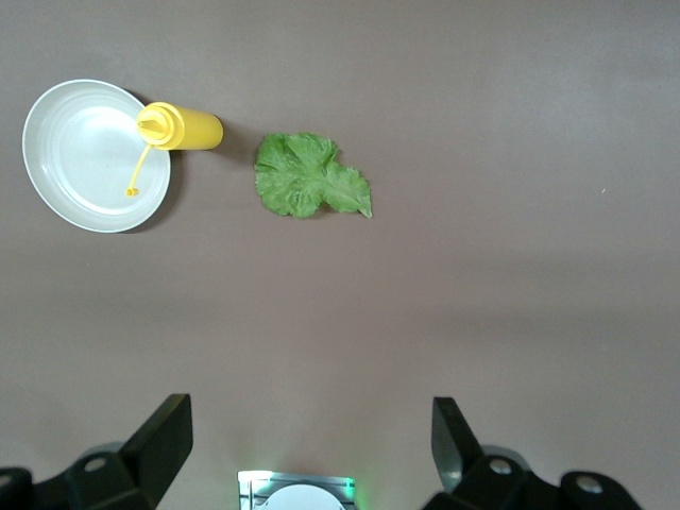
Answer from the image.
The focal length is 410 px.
If I wanted my jaws lined up with the yellow squeeze bottle, how far would I slide sideways in centimetres? A rough figure will do.

15 cm to the left

Along the tool's pointing axis, how far past the tip is the green lettuce leaf in centimetres? A rough figure will do.

approximately 40 cm

Where does the green lettuce leaf sit laterally compared with the fingertips in centimetres? A rough figure will do.

3 cm to the left

In the gripper's own coordinates, how far up or down is the green lettuce leaf from its approach axis in centimetres? A rough figure will do.

12 cm up

